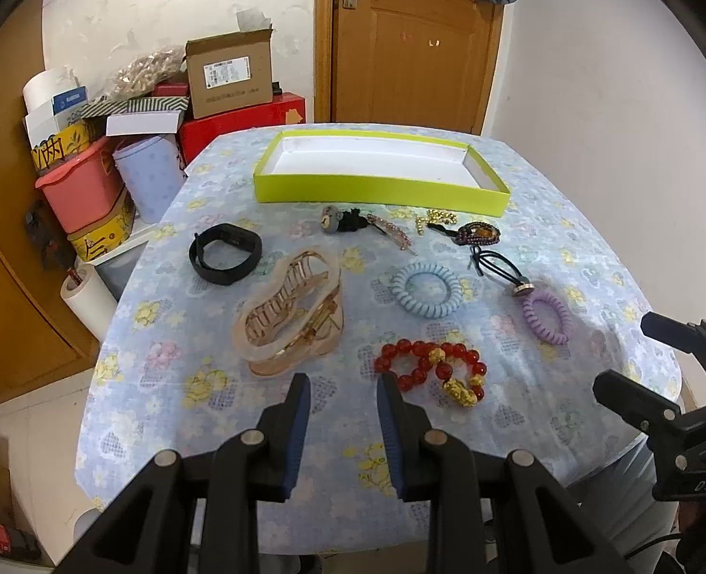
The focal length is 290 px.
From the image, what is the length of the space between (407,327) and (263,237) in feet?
0.491

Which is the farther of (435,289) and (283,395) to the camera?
(435,289)

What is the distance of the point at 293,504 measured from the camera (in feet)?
0.372

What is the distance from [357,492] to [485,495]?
0.268 feet

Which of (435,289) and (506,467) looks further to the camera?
(435,289)

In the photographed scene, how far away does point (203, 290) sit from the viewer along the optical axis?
0.680ft

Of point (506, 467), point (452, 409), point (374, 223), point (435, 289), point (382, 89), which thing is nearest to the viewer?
point (506, 467)

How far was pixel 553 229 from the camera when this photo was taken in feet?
1.000

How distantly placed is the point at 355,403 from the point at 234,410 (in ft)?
0.229

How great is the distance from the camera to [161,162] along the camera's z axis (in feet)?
2.011

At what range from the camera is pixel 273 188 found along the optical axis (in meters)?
0.281

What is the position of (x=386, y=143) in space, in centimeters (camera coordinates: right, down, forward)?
(4.9, -20.7, 38.6)

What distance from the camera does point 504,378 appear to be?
170 mm

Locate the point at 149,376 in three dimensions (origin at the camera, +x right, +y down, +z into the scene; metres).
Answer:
(-0.135, 0.057, 0.154)

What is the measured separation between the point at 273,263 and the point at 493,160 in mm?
427

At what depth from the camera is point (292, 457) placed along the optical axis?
72 millimetres

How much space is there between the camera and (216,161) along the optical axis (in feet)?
1.232
